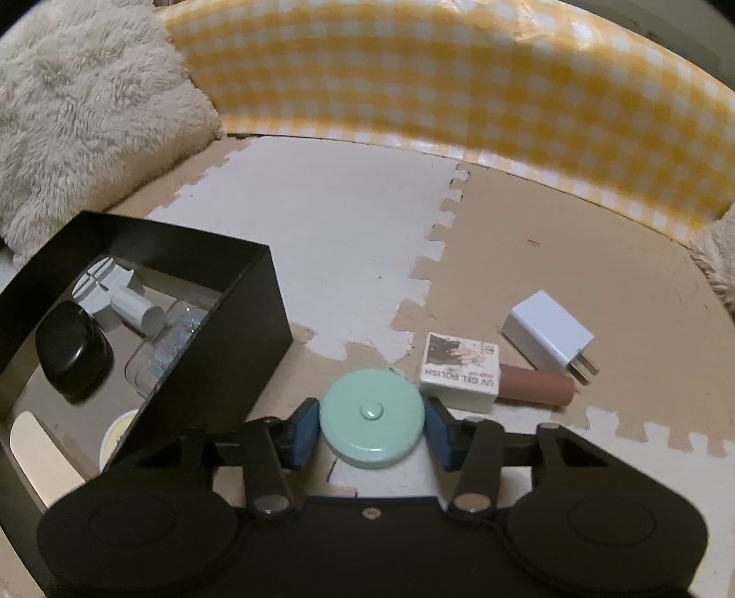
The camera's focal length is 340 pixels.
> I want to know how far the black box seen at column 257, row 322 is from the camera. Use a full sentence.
The distance from the camera to the black box seen at column 257, row 322 is 15.2 cm.
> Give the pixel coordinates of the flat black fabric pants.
The camera can't see the flat black fabric pants from here.
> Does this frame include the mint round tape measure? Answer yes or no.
Yes
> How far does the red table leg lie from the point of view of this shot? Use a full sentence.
I can't spot any red table leg.
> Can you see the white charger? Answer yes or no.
Yes
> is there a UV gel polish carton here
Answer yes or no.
Yes
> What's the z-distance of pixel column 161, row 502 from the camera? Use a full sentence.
Along the camera's viewing axis, pixel column 161, row 502 is 4.7 cm out.
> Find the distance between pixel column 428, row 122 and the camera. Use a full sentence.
From the lens, pixel column 428, row 122 is about 36.1 cm away.
